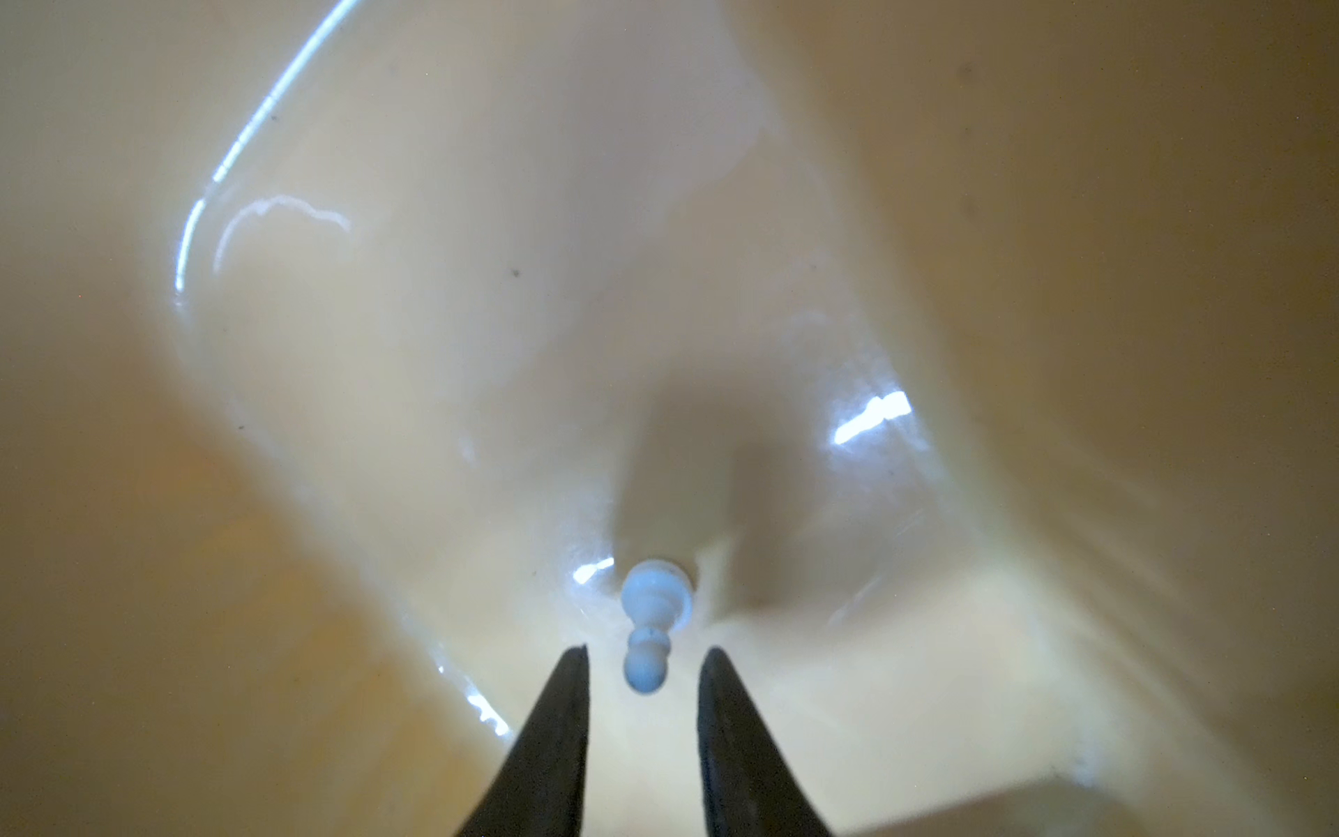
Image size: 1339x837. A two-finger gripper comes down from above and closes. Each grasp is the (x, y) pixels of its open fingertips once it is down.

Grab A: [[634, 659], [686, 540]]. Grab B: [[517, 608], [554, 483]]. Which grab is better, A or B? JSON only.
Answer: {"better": "A", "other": "misses"}

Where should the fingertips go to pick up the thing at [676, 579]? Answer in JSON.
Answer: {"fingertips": [[584, 510], [727, 687]]}

